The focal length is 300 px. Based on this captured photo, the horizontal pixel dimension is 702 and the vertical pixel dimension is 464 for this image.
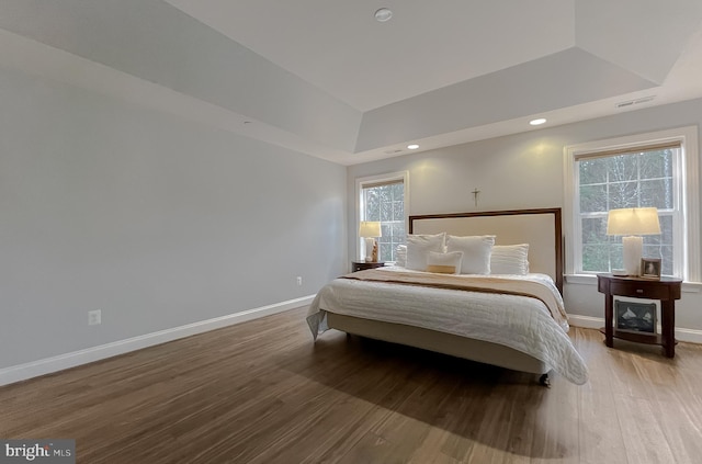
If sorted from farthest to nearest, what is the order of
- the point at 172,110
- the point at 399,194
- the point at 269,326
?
the point at 399,194 > the point at 269,326 > the point at 172,110

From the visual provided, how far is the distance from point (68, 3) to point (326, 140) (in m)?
2.58

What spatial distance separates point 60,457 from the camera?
4.83ft

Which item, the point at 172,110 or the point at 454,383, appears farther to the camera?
the point at 172,110

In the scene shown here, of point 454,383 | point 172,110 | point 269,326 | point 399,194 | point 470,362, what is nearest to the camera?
point 454,383

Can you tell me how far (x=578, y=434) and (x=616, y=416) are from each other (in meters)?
0.38

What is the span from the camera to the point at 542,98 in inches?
118

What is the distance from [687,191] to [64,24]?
5264 millimetres

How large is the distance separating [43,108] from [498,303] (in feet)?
12.5

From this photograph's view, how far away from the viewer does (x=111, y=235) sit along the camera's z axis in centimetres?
273

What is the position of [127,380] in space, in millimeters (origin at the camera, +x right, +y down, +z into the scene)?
(-1694, 1124, 2260)

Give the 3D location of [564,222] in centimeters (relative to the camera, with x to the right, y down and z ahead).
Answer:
(250, -12, 349)

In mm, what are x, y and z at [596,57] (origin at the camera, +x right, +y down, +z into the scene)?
(2086, -1484, 2533)

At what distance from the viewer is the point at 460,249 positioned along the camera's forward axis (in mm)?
3541

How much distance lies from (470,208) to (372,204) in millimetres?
1722

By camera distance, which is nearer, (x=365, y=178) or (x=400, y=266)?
(x=400, y=266)

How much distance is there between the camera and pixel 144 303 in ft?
9.59

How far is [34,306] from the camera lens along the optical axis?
2.33 m

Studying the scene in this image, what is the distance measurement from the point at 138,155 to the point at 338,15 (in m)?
2.26

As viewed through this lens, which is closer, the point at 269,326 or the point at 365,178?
the point at 269,326

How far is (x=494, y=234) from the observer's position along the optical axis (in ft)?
12.7

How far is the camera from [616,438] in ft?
5.13

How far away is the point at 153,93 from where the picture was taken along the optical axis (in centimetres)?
264
